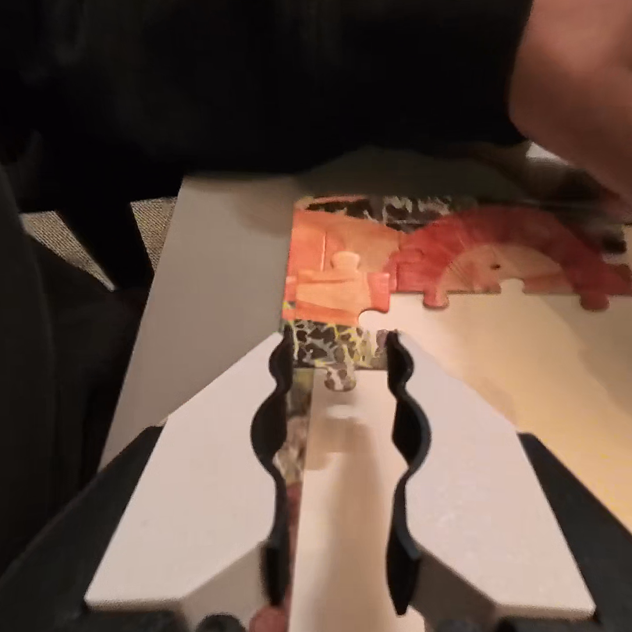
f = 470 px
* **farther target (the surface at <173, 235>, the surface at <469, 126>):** The surface at <173, 235>
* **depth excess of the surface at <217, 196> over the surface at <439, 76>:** 6.2cm
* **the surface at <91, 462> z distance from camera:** 18.1cm
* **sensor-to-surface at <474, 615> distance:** 5.9cm
